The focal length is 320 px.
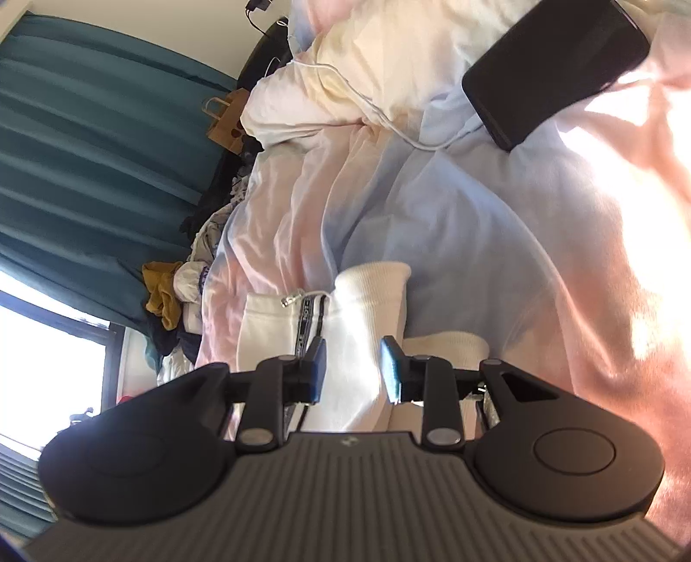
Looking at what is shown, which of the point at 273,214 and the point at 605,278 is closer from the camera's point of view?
the point at 605,278

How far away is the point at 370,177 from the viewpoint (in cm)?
31.6

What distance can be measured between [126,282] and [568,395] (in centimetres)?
159.7

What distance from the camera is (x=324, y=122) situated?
45.9cm

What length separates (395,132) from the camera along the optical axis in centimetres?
32.1

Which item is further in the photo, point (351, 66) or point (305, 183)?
point (305, 183)

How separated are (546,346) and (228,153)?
1.658 m

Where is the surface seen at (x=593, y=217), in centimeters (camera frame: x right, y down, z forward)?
(13.3, -2.8, 14.0)

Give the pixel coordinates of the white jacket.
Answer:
[358,316]

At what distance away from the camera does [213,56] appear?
1386 millimetres

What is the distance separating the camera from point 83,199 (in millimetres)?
1140

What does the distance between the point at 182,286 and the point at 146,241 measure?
21.70 inches

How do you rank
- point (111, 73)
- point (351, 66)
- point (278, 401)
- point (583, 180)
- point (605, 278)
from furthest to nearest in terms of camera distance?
point (111, 73) > point (351, 66) > point (583, 180) > point (605, 278) > point (278, 401)

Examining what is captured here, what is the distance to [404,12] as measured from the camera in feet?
0.720

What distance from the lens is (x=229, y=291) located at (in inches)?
19.89

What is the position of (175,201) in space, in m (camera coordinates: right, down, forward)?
(-0.889, -0.334, 1.424)

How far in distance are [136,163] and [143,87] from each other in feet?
1.532

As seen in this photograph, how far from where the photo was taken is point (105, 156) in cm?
118.4
